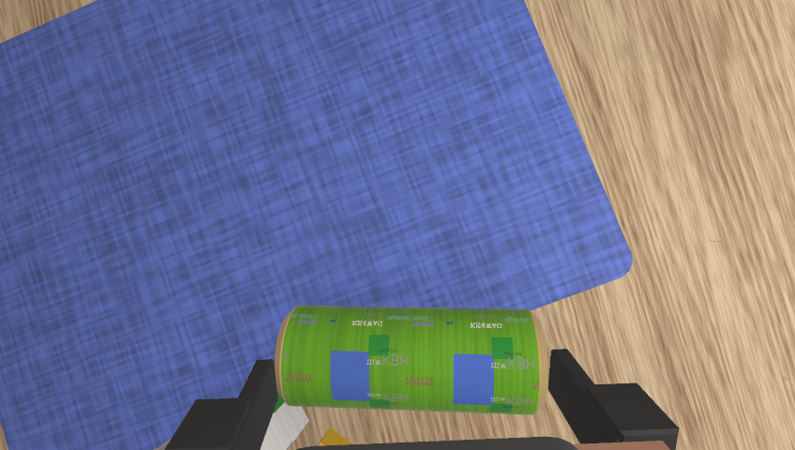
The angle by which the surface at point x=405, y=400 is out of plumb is 52 deg.
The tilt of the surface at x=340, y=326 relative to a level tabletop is 46 deg.
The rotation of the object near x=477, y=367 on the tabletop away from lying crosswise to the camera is 0 deg.
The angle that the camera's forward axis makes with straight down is 6 deg.
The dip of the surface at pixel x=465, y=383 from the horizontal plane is 12 deg.
